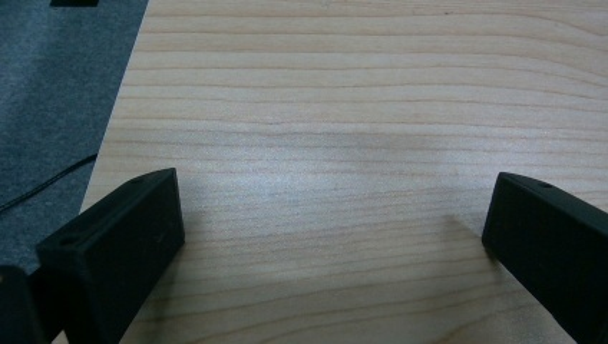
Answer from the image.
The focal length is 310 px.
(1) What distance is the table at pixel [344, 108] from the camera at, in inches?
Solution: Its depth is about 4.9 in.
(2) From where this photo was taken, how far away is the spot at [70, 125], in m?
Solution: Close to 0.838 m.
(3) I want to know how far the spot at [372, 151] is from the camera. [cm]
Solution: Somewhere near 11.7 cm.
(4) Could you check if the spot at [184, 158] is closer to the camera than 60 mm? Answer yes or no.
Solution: No.
